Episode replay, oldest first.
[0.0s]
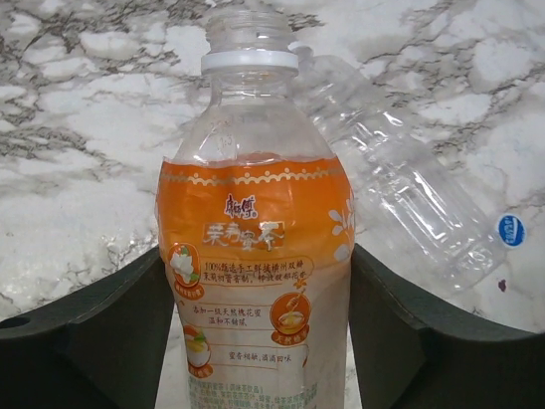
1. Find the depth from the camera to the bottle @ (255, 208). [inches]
4.0 inches
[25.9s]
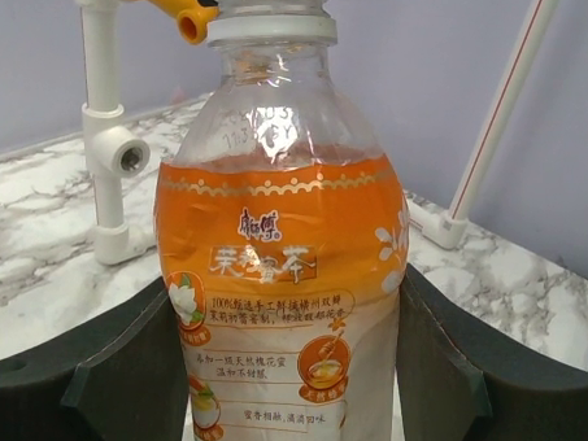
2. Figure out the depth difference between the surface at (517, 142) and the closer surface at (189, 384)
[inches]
23.0 inches
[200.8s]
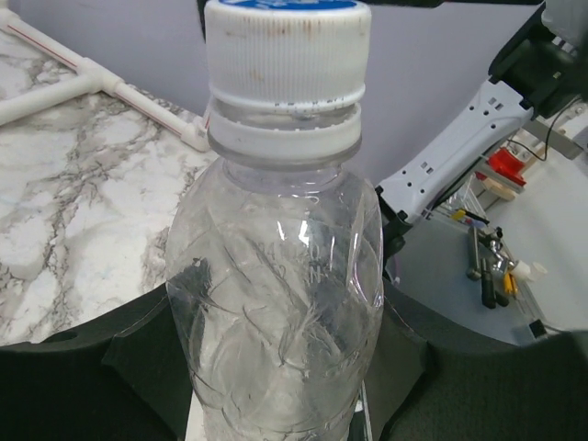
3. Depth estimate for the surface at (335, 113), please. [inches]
2.6 inches
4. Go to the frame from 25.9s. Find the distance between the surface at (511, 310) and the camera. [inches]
23.4 inches
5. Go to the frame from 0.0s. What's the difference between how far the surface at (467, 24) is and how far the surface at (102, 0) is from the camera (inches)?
2.8 inches
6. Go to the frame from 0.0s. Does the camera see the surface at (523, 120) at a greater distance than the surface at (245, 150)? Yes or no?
yes
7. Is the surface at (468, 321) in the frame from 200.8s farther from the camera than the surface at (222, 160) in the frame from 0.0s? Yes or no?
yes
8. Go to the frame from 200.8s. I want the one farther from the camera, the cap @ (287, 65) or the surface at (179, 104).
the surface at (179, 104)
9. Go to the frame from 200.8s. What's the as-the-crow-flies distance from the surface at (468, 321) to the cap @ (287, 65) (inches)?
27.8 inches
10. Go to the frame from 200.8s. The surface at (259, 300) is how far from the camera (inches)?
3.0 inches
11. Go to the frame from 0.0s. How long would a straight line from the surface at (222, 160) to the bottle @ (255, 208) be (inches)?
0.7 inches
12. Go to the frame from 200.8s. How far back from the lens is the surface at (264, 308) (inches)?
3.0 inches
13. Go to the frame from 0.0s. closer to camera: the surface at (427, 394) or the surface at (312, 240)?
the surface at (427, 394)
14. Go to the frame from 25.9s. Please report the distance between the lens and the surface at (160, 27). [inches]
31.7 inches
